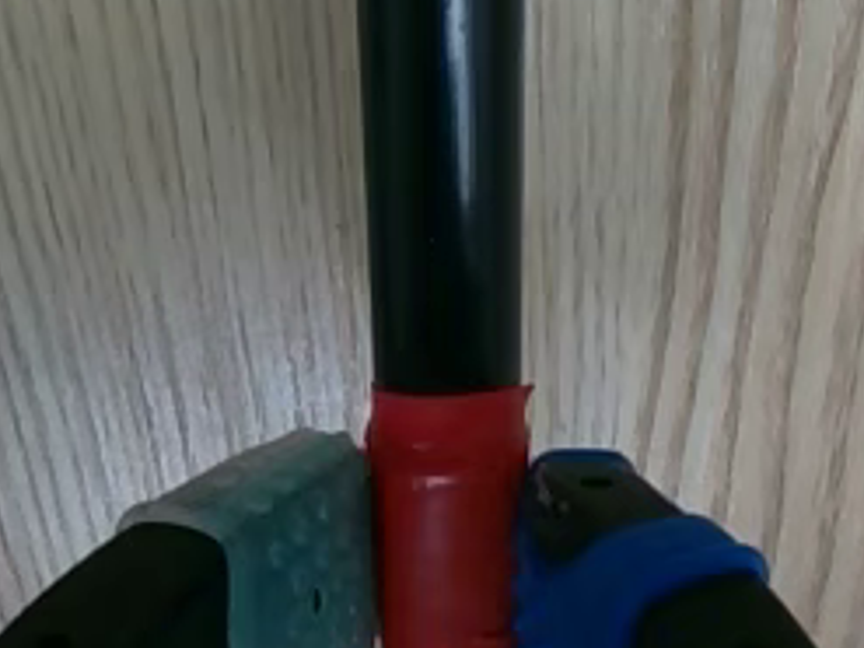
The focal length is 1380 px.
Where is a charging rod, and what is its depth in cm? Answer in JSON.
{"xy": [438, 47], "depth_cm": 9.5}
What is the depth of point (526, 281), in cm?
13.0
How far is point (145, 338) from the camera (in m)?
0.134
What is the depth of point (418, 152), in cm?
9.8
